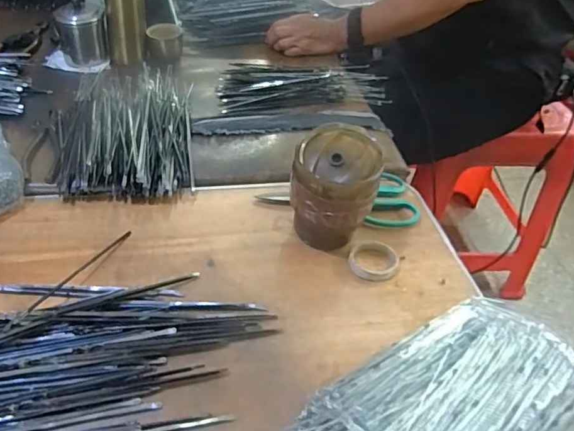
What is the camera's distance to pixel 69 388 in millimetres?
390

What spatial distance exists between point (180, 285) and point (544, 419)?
30.5 centimetres

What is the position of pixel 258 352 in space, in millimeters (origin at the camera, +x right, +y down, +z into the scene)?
(-31, 121, 452)

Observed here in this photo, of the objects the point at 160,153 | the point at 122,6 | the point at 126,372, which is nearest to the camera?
the point at 126,372

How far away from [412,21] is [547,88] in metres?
0.286

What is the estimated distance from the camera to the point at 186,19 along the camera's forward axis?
872 mm

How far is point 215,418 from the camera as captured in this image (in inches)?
15.92

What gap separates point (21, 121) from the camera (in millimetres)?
620

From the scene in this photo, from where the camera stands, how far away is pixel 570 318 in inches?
52.73

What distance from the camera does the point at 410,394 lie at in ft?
1.326

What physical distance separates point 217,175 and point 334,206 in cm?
18.5

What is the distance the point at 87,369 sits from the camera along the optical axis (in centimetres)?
40.3

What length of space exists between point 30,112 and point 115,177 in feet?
0.719

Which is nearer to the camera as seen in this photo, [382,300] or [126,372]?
[126,372]

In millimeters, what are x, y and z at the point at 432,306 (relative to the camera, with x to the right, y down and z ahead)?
(133, 84, 513)

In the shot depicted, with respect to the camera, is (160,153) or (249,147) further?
(249,147)

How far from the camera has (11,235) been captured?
1.642 ft

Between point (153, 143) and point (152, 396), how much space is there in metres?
0.305

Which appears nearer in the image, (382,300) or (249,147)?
(382,300)

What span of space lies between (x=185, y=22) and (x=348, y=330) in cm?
67.2

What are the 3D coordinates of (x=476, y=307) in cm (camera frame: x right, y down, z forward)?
(15.9, 7.6, 47.6)

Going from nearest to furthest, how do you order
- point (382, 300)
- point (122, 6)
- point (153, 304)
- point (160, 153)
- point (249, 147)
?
point (153, 304)
point (382, 300)
point (160, 153)
point (249, 147)
point (122, 6)

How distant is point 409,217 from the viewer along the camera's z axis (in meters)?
0.588
